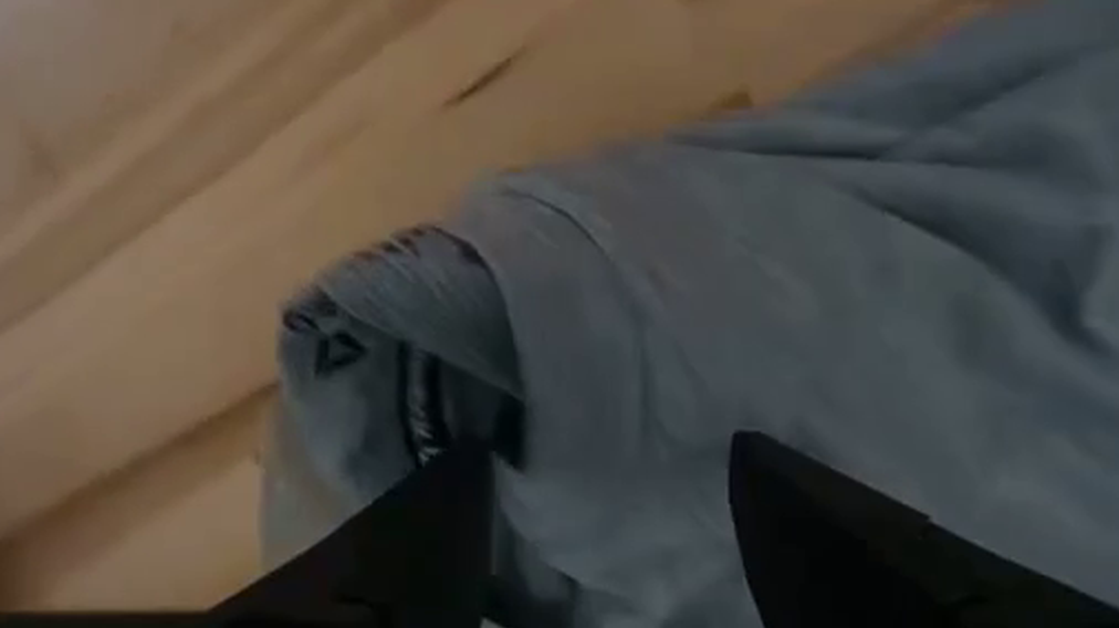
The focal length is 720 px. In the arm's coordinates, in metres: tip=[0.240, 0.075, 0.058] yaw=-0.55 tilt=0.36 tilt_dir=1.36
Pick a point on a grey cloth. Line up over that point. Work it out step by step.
Grey cloth: at (910, 270)
Going straight down, the gripper lands at: (628, 427)
Error right in the picture ≈ 0.063 m
Error up in the picture ≈ 0.035 m
Picture right, in the arm's axes = (cos(yaw), sin(yaw)) = (cos(-0.55), sin(-0.55)) = (0.853, -0.523)
Picture up, in the arm's axes = (-sin(yaw), cos(yaw)) = (0.523, 0.853)
Move = error right * picture right + error up * picture up = 0.063 * (0.853, -0.523) + 0.035 * (0.523, 0.853) = (0.072, -0.003) m
Goal = tip + move = (0.240, 0.075) + (0.072, -0.003) = (0.312, 0.072) m
Length of the move = sqrt(0.072^2 + (-0.003)^2) = 0.072 m
Lined up already (within 0.02 m)? 0.072 >= 0.02, so no
